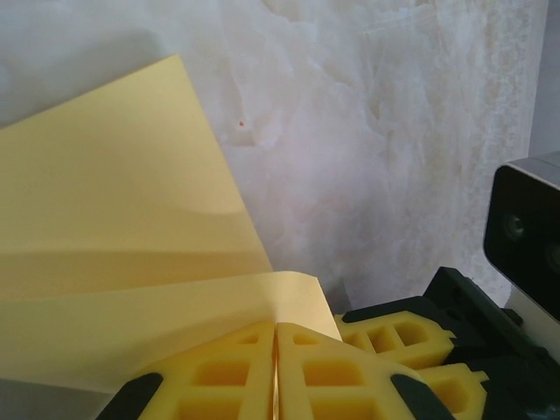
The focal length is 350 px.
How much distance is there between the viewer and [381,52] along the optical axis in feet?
0.536

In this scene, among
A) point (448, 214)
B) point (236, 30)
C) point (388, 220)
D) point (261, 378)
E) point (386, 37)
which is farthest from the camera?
point (448, 214)

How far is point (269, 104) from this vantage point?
0.112 metres

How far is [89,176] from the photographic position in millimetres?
72

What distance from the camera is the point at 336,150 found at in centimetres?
14.4

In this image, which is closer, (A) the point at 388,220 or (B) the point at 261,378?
(B) the point at 261,378

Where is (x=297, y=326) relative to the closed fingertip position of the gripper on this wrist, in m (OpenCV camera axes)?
(0.005, -0.006, -0.007)

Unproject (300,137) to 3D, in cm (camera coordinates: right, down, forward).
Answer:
(1.0, -2.8, 12.6)

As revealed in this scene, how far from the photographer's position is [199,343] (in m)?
0.081

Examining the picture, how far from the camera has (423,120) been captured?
0.209 m

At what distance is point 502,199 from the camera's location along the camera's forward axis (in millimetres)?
108

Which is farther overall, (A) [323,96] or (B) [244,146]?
(A) [323,96]

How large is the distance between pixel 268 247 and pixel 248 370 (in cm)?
5.5

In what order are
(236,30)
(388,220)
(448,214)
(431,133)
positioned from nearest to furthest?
(236,30), (388,220), (431,133), (448,214)

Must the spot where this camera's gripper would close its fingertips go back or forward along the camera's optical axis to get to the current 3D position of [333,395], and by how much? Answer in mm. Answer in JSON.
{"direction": "back", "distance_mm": 35}

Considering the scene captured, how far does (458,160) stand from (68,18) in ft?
0.907

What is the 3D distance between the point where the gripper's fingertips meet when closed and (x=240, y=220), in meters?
0.036

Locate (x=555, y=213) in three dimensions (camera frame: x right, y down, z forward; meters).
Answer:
(0.074, 0.000, 0.090)

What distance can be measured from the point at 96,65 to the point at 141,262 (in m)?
0.045

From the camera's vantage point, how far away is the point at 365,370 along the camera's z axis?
67 millimetres

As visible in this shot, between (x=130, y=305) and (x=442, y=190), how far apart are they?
0.778 ft

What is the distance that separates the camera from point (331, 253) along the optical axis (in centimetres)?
15.0

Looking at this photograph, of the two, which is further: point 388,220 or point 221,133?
point 388,220

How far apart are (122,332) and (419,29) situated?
8.25 inches

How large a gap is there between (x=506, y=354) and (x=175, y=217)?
0.355 feet

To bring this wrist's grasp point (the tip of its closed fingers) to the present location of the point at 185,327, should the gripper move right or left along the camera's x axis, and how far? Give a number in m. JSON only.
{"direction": "left", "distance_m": 0.021}

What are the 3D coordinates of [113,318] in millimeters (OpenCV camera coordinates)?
(-34, 22, 71)
